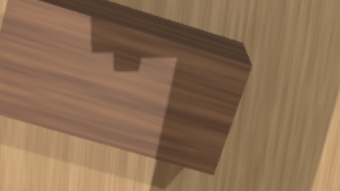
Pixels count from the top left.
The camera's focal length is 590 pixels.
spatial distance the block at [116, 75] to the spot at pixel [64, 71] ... 0.9 in
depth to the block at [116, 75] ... 10.0 in
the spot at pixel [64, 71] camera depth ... 10.0 in
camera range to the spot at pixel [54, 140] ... 12.3 in
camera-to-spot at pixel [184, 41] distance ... 10.1 in
